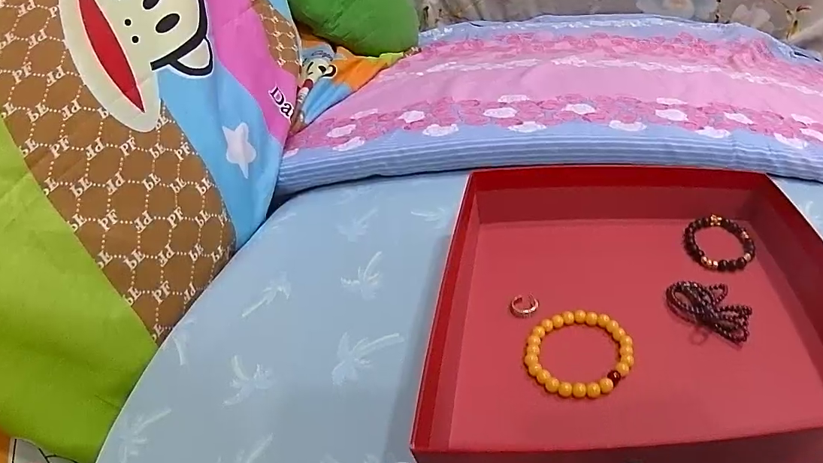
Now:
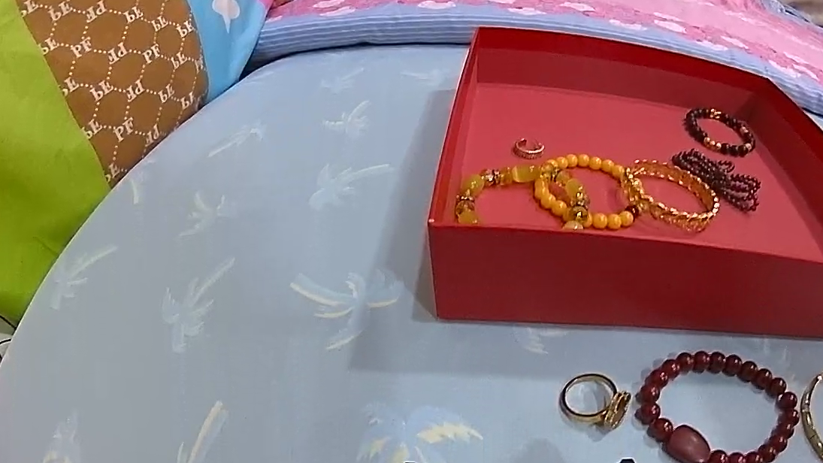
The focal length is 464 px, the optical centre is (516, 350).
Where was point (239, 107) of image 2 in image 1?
[265, 259]
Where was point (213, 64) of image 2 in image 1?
[236, 213]
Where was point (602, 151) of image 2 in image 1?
[595, 301]
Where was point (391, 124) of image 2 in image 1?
[401, 282]
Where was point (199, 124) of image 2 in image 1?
[231, 278]
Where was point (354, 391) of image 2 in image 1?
out of view
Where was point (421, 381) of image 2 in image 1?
out of view
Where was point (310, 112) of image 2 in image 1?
[329, 267]
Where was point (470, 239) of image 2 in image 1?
[447, 457]
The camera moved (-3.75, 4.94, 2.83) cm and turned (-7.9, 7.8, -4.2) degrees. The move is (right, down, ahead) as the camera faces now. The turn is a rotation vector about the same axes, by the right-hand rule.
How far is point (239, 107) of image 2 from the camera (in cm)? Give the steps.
In image 1: (265, 259)
Lens distortion: too large to triangulate
Depth by eye ≈ 29.1 cm
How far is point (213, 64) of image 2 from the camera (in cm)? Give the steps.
In image 1: (236, 213)
Lens distortion: too large to triangulate
Depth by eye ≈ 28.1 cm
